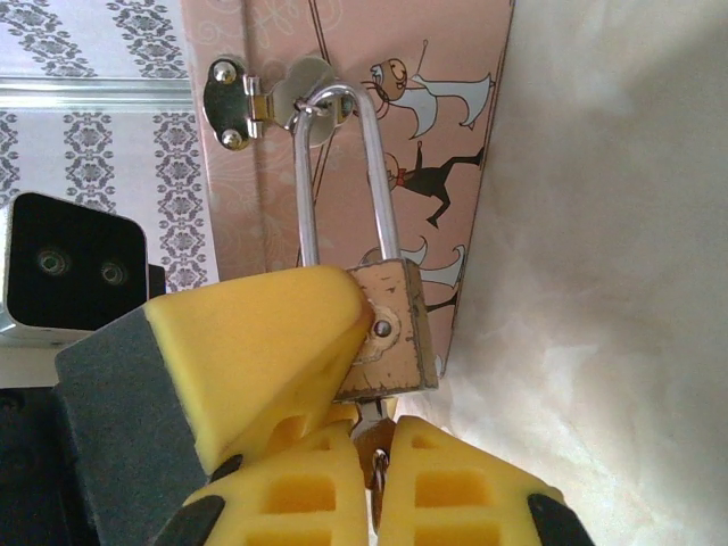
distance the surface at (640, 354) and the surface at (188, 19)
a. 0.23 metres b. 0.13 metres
b
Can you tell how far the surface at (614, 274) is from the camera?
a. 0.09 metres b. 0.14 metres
a
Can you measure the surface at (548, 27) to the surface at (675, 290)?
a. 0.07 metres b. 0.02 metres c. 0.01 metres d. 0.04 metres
a
